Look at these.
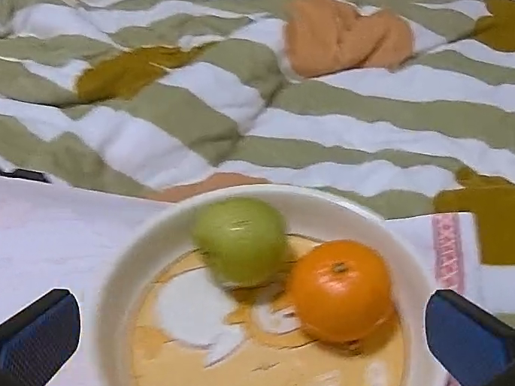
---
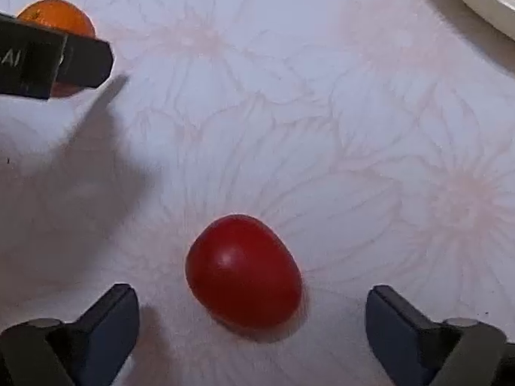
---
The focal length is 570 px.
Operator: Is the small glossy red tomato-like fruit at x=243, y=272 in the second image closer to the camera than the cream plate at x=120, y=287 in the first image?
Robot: Yes.
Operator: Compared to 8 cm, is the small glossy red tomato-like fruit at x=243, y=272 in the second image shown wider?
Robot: No.
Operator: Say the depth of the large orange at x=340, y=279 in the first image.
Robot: 29.1 cm.
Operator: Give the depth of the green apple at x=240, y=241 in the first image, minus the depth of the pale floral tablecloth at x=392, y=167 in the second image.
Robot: 12.5 cm.
